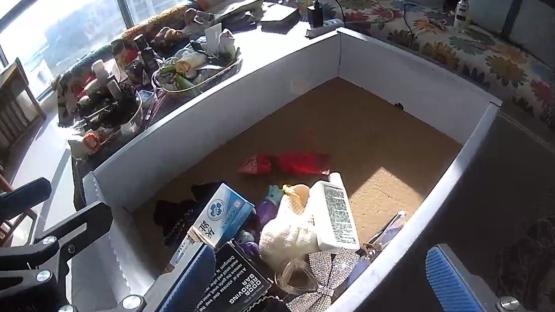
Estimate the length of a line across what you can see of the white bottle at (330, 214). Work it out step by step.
Real span ≈ 4.3 cm
Endpoints: (313, 219), (351, 209)
Span in the image = √((351 - 313)² + (219 - 209)²) = 39 px
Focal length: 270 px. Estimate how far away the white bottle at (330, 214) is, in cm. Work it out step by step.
Depth = focal length × real span / span in the image = 270 × 4.3 / 39 = 29.8 cm
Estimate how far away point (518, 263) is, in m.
0.265
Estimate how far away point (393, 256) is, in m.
0.189
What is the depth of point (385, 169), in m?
0.366
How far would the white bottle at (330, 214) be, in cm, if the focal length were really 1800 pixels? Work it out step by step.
Depth = focal length × real span / span in the image = 1800 × 4.3 / 39 = 198.5 cm
